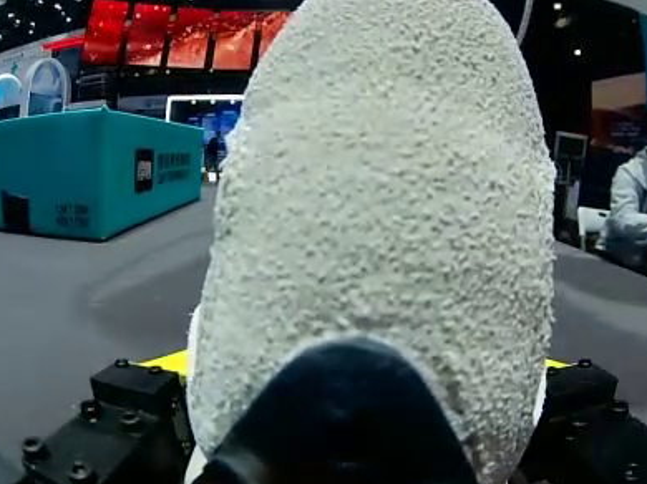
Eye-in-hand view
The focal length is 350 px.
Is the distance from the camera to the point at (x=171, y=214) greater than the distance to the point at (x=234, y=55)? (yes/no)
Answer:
No
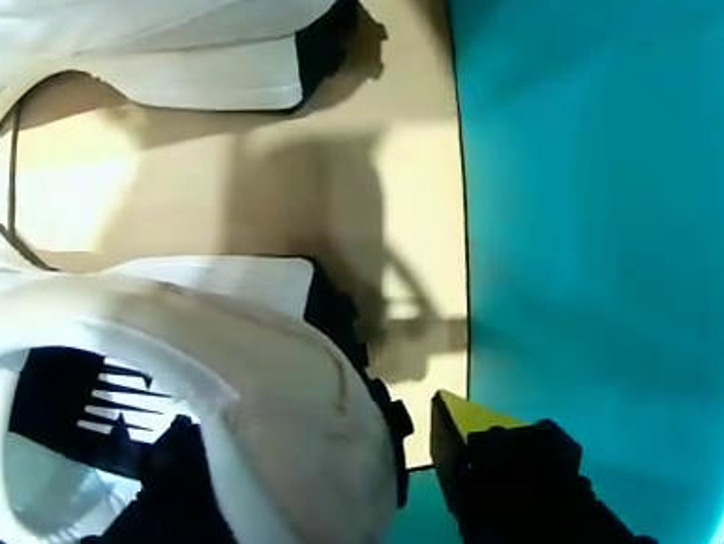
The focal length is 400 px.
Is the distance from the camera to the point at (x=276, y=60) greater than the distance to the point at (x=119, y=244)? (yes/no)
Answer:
No
